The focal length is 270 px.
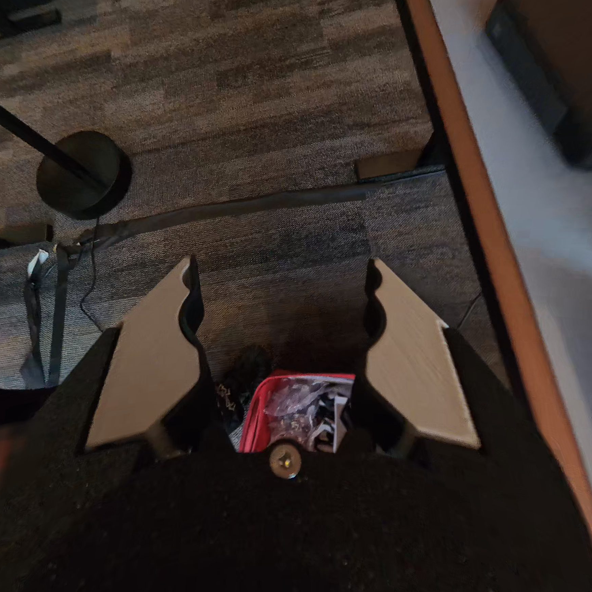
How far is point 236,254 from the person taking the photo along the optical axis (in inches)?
40.38

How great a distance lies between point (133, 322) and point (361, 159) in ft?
3.65

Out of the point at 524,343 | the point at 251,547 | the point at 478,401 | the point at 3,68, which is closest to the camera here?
the point at 251,547

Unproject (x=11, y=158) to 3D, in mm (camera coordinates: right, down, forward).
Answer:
(-1330, -647, 1187)

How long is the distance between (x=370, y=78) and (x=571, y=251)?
126.0cm

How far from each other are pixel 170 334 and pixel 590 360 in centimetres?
25.7

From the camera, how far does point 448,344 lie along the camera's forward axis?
3.38 inches

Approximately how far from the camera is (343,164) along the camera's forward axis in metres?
1.05

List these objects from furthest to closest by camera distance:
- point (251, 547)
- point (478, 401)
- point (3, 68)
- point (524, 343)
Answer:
point (3, 68) → point (524, 343) → point (478, 401) → point (251, 547)

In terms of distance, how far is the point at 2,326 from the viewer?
105.0 centimetres

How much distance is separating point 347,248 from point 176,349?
3.151 ft

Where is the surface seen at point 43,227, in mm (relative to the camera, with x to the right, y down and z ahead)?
(-1054, -289, 1076)

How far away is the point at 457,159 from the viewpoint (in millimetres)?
240

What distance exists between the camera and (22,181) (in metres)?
1.16

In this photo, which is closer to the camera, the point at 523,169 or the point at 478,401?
the point at 478,401

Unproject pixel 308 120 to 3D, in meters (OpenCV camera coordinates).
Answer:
(0.045, -0.726, 1.097)

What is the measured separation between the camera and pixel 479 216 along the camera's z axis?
0.754 feet

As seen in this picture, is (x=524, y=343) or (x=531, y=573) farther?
(x=524, y=343)

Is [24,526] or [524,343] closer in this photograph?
[24,526]

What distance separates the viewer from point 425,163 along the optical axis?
99.0 centimetres

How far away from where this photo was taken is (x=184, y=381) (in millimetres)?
71

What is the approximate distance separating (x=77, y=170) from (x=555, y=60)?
4.539 feet

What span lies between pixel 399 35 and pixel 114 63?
1315mm
